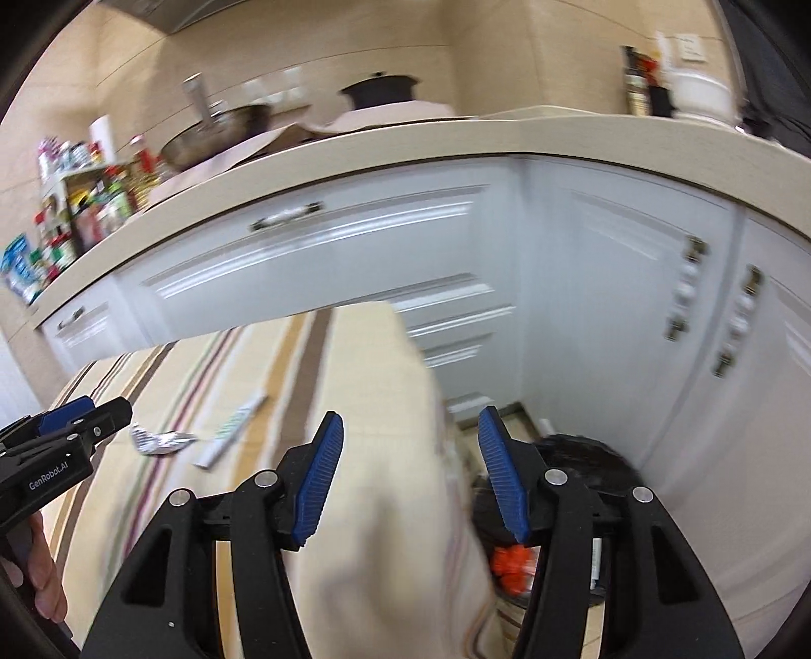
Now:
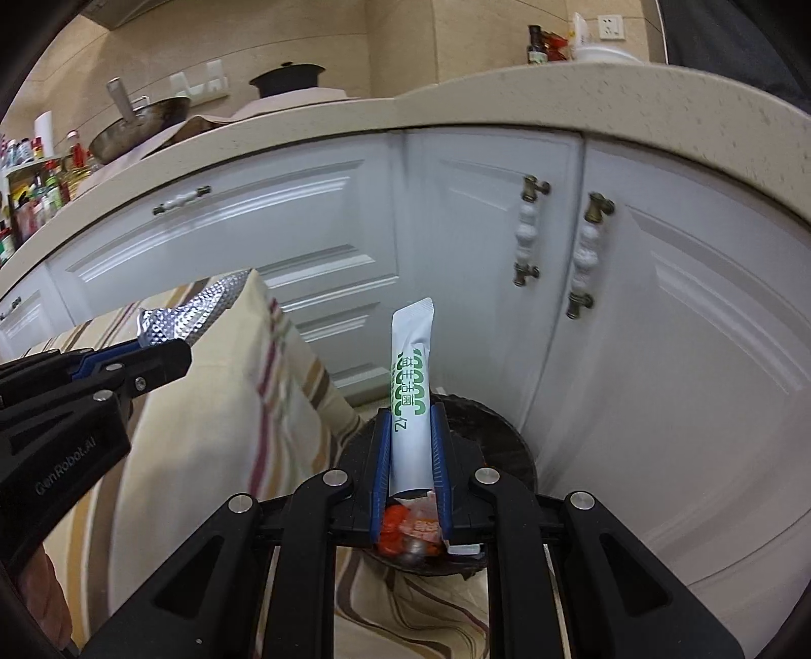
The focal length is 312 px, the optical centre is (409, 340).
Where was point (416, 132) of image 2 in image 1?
[540, 159]
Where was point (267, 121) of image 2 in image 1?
[381, 136]
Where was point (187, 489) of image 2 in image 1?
[405, 599]
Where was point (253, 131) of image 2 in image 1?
[366, 145]
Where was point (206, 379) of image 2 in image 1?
[389, 457]
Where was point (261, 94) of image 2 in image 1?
[355, 105]
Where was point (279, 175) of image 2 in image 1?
[399, 195]
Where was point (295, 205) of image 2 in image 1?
[415, 229]
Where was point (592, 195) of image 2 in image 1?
[753, 270]
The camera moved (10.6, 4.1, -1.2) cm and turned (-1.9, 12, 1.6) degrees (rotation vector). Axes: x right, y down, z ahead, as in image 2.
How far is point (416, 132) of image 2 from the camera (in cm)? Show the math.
Same point in image 1: (540, 159)
Lens distortion: too large to triangulate
Depth by eye ≈ 45.4 cm
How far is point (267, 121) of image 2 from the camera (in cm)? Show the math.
Same point in image 1: (381, 136)
Lens distortion: too large to triangulate
Depth by eye ≈ 37.0 cm
